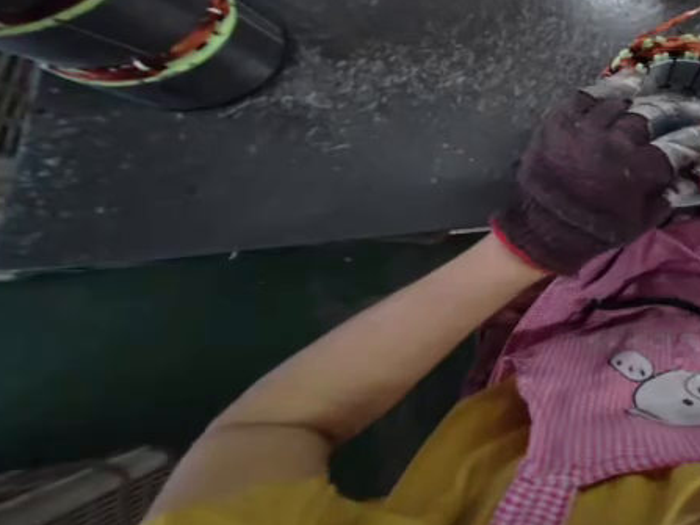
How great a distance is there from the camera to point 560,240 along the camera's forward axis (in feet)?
0.883

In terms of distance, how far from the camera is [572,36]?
0.337 meters

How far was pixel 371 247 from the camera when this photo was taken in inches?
51.24

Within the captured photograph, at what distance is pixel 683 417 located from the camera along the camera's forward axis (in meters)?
0.295

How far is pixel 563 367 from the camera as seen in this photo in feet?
1.171

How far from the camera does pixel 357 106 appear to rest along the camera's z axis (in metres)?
0.408

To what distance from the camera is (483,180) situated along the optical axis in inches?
14.39

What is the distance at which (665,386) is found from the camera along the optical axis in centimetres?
33.0
